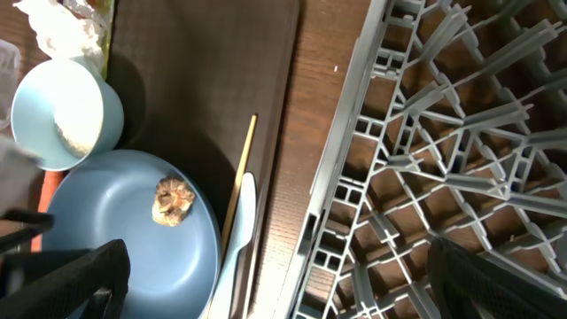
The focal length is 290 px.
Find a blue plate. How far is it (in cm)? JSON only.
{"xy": [103, 198], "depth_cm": 32.8}
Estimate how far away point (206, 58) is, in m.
0.322
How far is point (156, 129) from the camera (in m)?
0.332
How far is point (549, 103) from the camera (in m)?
0.252
